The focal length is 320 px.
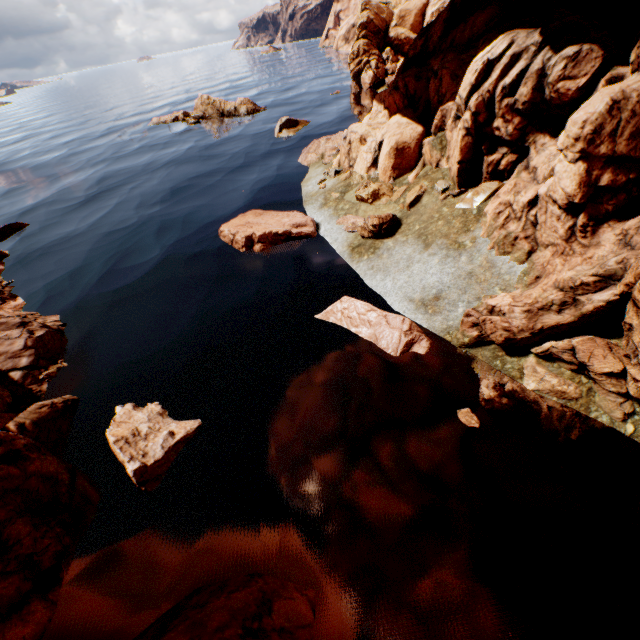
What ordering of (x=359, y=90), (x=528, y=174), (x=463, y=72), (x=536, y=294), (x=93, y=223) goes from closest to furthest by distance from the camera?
1. (x=536, y=294)
2. (x=528, y=174)
3. (x=463, y=72)
4. (x=93, y=223)
5. (x=359, y=90)

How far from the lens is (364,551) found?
6453 millimetres

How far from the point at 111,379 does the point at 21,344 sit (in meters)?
3.84

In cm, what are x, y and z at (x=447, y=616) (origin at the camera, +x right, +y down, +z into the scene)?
(224, 520, 562)

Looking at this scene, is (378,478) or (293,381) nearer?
(378,478)

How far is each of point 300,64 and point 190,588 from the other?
315 feet

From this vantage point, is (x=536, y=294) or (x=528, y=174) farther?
(x=528, y=174)

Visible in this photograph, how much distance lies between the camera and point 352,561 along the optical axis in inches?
251

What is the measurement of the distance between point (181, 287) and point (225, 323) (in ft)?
12.5

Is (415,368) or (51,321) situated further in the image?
(51,321)

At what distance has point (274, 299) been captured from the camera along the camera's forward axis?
1270 centimetres

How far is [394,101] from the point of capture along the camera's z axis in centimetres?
1730

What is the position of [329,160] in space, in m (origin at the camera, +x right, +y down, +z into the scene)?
(0.66, -11.08, 22.23)

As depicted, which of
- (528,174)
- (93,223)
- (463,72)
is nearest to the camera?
(528,174)

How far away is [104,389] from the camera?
416 inches

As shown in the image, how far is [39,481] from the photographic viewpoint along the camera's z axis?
736 cm

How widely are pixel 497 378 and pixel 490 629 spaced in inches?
211

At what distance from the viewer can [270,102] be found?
147 feet

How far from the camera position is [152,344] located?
11.9 m

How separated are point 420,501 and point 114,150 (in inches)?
1808

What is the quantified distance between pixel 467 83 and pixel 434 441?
1106 centimetres

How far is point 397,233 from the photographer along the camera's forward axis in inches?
520

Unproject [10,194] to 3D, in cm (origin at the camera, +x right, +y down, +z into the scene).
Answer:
(-2864, -1161, 2961)
